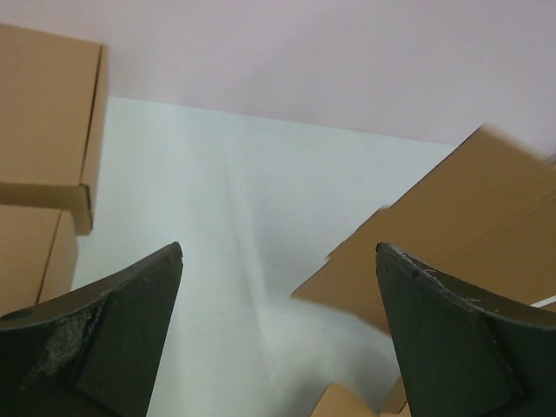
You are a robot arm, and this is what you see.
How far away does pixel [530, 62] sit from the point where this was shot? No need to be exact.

Pixel [530, 62] appears at a camera distance of 480 mm.

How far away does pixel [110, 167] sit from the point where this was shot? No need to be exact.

Pixel [110, 167] appears at a camera distance of 328 mm.

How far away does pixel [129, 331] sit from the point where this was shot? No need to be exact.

Pixel [129, 331] appears at a camera distance of 98 mm.

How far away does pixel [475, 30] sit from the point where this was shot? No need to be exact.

Pixel [475, 30] appears at a camera distance of 415 mm.

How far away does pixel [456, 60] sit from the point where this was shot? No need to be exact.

Pixel [456, 60] appears at a camera distance of 447 mm.

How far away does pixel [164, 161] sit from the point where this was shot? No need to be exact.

Pixel [164, 161] appears at a camera distance of 355 mm.

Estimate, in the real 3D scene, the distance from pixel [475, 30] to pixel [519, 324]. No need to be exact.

Pixel [475, 30] and pixel [519, 324] are 473 mm apart.

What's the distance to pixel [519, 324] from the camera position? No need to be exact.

Seen from the camera, pixel [519, 324] lies at a depth of 61 mm.

